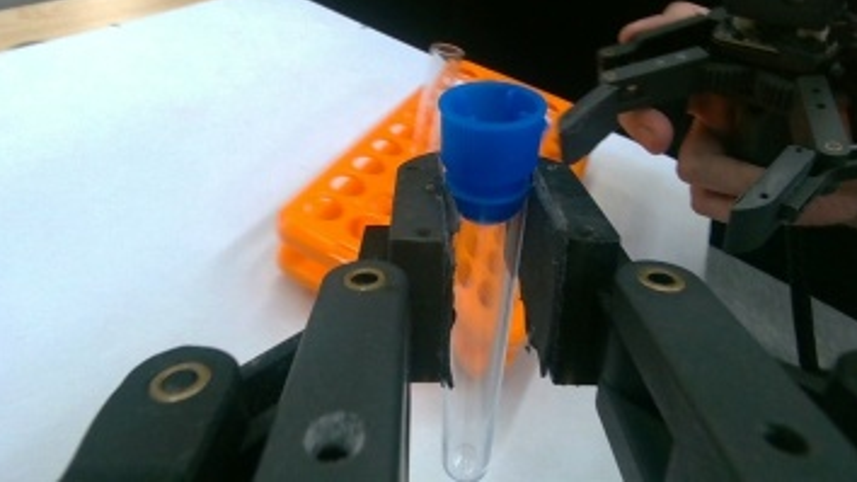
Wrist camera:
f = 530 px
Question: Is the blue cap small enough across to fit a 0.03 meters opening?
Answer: Yep

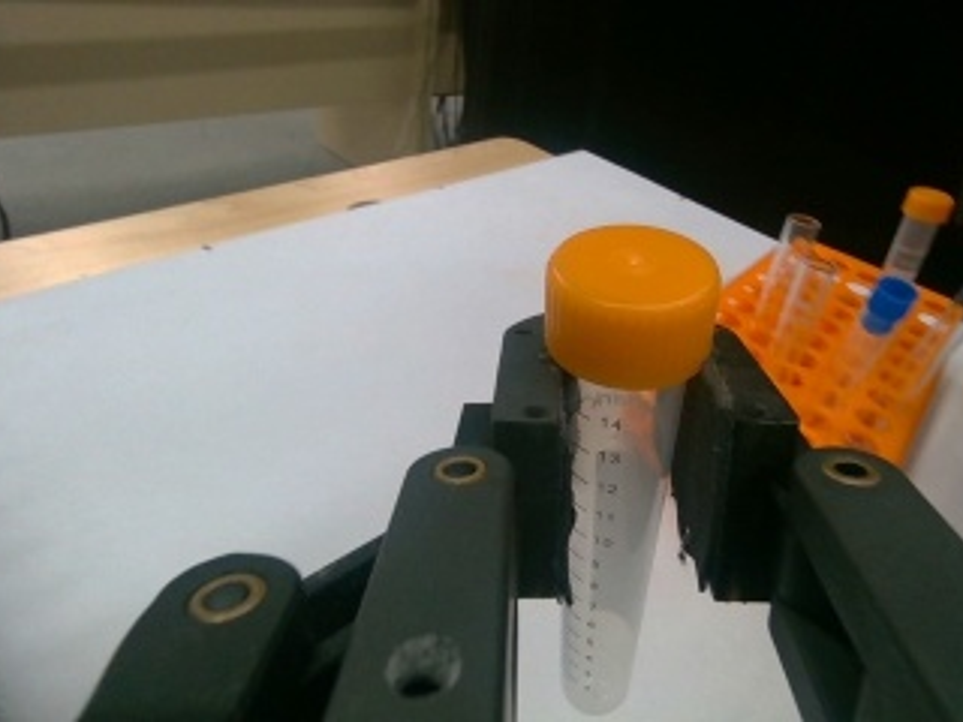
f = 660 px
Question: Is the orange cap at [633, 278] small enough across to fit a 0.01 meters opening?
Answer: Nope

